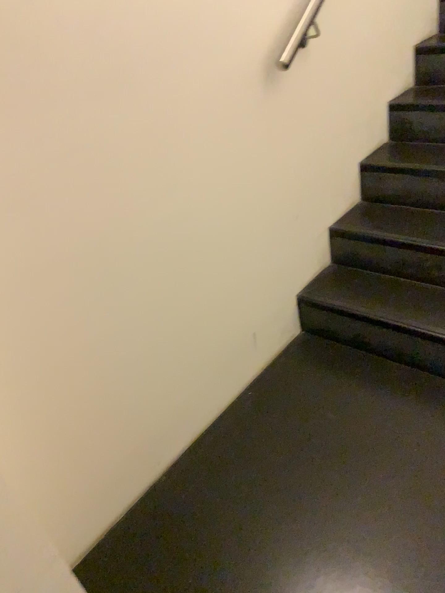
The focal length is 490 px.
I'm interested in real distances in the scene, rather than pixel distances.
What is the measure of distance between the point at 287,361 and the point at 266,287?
325mm

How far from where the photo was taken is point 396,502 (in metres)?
1.33

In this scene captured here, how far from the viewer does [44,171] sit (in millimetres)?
1033

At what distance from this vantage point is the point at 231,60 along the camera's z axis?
1368 mm

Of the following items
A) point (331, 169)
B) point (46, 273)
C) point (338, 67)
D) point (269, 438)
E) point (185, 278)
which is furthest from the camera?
point (331, 169)

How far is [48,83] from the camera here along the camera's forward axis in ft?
3.27

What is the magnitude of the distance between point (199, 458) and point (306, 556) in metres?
0.45

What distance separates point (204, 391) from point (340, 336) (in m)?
0.59

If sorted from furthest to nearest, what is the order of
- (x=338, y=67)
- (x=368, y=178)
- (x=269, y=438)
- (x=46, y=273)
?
(x=368, y=178) → (x=338, y=67) → (x=269, y=438) → (x=46, y=273)

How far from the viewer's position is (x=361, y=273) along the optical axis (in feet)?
6.48

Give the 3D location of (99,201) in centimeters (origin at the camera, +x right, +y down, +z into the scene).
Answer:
(-28, -21, 115)

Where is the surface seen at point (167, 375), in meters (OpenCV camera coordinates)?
(-0.16, 0.26, 1.48)

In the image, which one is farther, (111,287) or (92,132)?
(111,287)

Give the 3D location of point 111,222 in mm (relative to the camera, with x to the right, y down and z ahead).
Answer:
(-267, -164, 1194)

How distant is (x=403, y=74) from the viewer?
2191 millimetres

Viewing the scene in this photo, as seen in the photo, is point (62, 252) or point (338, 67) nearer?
point (62, 252)

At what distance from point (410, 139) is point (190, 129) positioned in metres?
1.21

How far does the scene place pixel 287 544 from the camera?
130 cm

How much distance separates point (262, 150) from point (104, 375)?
0.84 metres

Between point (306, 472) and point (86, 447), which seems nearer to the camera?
point (86, 447)

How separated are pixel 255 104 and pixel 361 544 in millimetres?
1258

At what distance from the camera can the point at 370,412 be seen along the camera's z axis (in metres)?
1.61

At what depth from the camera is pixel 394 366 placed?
1762 millimetres
